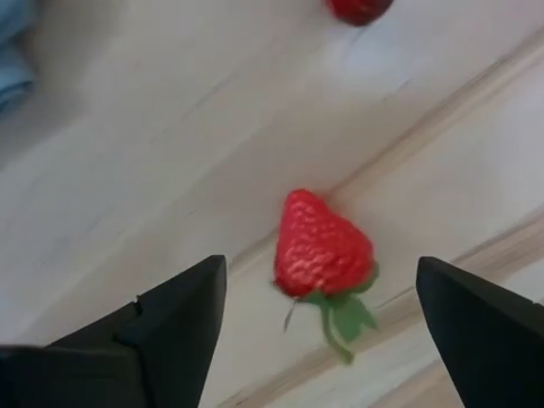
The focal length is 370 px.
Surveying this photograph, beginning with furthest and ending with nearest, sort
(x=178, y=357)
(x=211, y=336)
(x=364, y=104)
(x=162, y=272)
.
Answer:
(x=162, y=272)
(x=364, y=104)
(x=211, y=336)
(x=178, y=357)

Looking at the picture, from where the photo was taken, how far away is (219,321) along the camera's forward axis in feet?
0.323

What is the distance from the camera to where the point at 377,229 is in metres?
0.133

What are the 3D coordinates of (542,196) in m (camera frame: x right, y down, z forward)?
(0.098, -0.003, 0.127)

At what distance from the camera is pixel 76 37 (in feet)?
0.343

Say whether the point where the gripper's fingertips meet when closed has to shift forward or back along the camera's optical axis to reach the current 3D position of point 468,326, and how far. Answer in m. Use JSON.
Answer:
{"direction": "back", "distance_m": 0.030}

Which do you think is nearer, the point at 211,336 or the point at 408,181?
the point at 211,336

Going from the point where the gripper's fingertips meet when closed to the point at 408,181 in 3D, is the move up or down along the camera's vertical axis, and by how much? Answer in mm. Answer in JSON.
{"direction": "up", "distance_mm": 28}

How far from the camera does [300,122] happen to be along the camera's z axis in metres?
0.115

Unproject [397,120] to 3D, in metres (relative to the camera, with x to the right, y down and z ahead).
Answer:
(0.040, -0.026, 0.115)

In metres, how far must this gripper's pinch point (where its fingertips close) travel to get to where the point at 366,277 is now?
0.016

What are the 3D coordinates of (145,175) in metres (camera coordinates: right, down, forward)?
(-0.042, -0.010, 0.124)

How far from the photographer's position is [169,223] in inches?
5.20

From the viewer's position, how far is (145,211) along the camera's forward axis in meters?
0.130

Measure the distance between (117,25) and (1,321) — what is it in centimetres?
12.9

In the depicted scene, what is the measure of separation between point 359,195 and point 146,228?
0.076 metres

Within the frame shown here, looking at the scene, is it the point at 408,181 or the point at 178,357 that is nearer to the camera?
the point at 178,357

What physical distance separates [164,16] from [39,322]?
131 millimetres

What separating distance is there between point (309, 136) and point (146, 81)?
52mm

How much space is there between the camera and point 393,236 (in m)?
0.134

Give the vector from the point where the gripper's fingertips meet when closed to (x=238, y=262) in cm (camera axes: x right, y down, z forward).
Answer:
(-2.8, 0.2, 3.1)

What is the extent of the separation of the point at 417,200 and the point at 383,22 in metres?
0.060

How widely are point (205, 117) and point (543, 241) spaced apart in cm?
13.4

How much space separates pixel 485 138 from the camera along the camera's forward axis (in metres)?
0.117

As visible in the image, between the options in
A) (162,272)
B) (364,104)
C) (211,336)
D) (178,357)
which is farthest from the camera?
(162,272)

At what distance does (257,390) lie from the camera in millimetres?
175

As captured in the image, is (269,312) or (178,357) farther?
(269,312)
